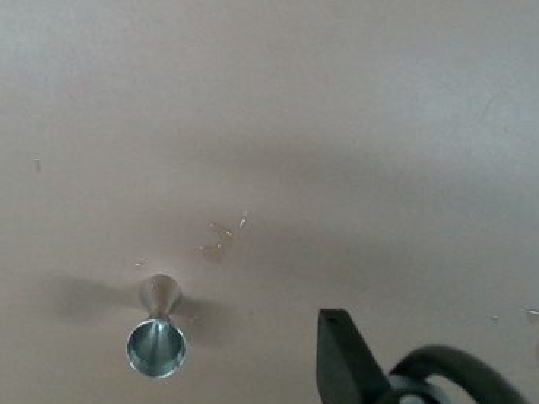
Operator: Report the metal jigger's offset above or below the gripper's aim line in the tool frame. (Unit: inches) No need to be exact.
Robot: Down: 6 inches.
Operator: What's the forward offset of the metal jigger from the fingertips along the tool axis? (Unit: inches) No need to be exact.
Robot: 11 inches.
